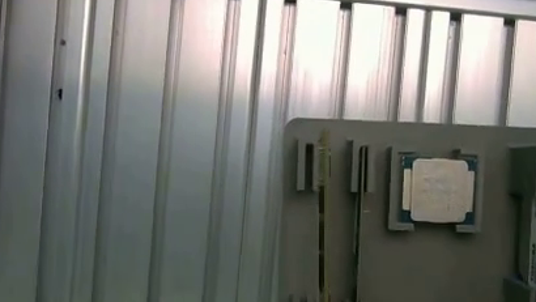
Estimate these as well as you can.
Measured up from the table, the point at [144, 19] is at 0 mm.
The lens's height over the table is 366 mm.
